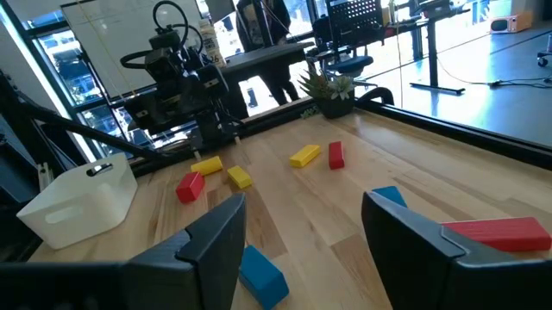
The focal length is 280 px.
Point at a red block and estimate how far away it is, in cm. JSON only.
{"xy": [191, 186], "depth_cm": 49.8}
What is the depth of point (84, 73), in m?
2.841
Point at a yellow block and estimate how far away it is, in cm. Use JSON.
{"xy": [299, 159], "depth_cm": 51.1}
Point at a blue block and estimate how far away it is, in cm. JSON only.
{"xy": [261, 276], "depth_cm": 26.8}
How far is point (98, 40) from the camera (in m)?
2.615
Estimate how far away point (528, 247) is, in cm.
24.9
